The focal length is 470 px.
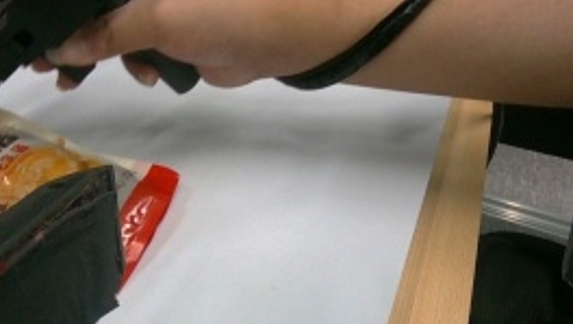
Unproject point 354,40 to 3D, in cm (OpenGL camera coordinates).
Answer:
(3.9, 7.0, -27.1)

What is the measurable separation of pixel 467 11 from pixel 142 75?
19.6 cm

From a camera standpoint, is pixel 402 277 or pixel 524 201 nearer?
pixel 402 277

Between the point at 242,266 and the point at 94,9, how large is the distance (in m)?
0.152

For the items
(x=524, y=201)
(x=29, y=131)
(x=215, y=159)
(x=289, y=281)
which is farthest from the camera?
(x=524, y=201)

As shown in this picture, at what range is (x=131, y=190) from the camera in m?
0.278

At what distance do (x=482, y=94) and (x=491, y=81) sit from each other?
0.013 meters

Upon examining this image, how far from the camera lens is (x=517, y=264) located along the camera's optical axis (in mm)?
310

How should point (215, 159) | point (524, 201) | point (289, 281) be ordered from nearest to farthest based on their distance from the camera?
point (289, 281) < point (215, 159) < point (524, 201)

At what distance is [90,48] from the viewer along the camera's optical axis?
25.9 centimetres

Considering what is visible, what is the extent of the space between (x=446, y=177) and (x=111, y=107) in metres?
0.271

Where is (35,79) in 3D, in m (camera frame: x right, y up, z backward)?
(-0.218, 0.072, -0.417)

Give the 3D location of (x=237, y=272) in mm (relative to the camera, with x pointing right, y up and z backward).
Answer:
(-25, -58, -248)

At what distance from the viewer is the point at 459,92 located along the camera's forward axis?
0.929 feet

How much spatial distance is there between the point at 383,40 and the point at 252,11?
76 millimetres

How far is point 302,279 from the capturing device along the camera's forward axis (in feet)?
0.809

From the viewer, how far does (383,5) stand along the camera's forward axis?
0.268 metres

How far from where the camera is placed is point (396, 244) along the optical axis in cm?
27.1

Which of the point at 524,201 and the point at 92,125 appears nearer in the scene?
the point at 92,125

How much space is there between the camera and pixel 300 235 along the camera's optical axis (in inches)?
10.79

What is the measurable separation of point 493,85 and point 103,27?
0.221m

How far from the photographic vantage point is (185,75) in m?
0.306

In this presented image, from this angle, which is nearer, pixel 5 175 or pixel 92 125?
pixel 5 175
